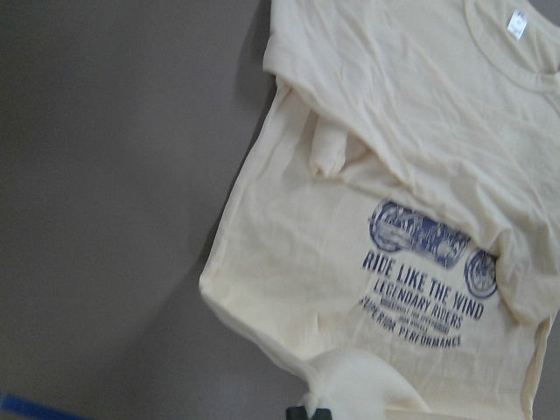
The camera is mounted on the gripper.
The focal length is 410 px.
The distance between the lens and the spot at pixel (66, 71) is 11 inches.
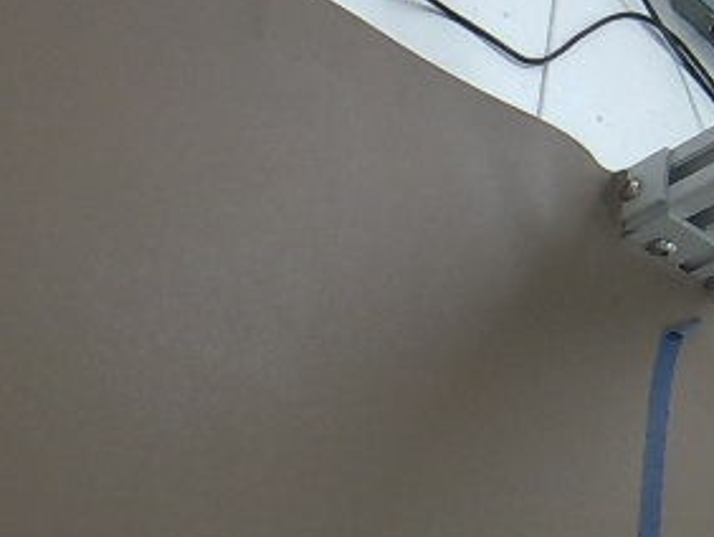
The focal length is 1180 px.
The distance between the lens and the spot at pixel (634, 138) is 28 inches.
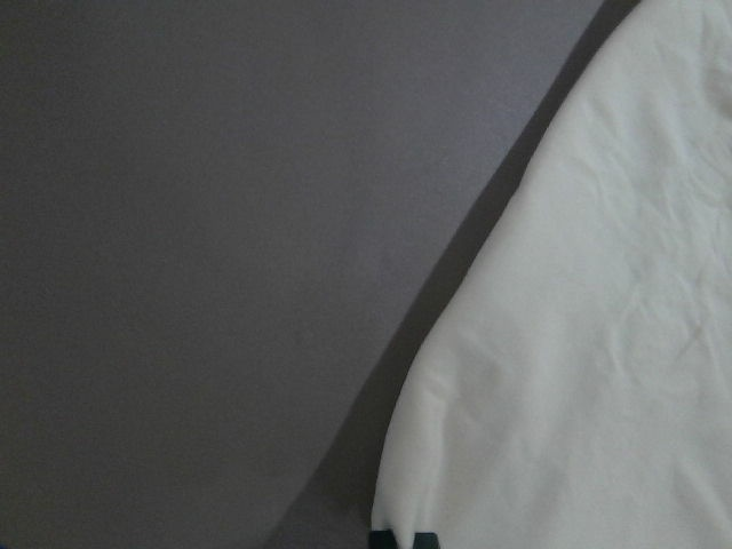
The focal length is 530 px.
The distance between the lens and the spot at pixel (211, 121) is 6 inches.
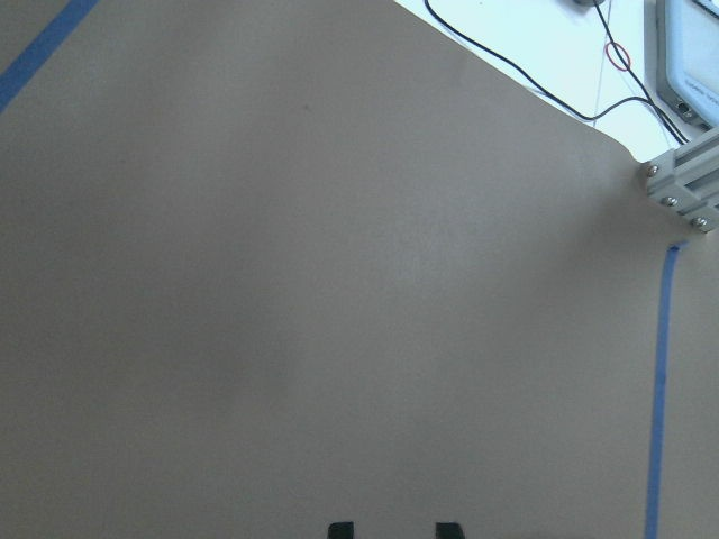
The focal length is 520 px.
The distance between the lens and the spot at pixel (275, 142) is 11 inches.
